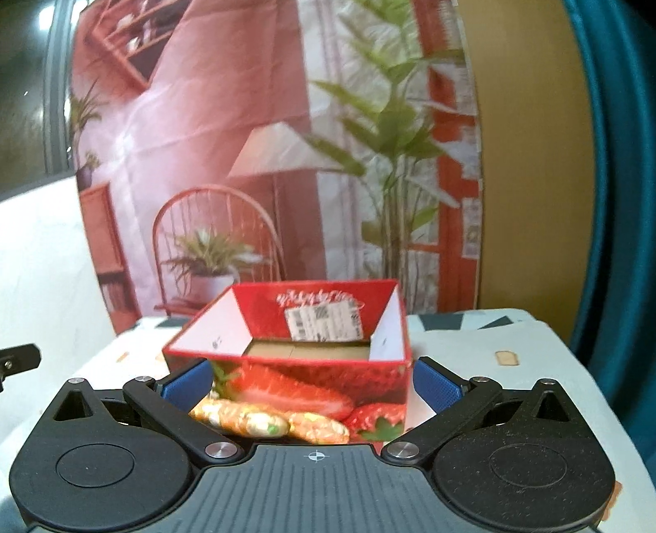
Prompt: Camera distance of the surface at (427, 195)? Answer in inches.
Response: Around 28.0 inches.

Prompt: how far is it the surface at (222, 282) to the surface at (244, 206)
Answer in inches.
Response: roughly 9.4 inches

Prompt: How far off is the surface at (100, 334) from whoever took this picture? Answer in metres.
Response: 1.082 metres.

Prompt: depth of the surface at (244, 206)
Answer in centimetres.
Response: Around 78.2 centimetres.

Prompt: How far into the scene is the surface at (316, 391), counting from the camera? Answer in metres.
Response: I'd say 0.334 metres.

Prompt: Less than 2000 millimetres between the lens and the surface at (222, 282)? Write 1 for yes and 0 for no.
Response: 1

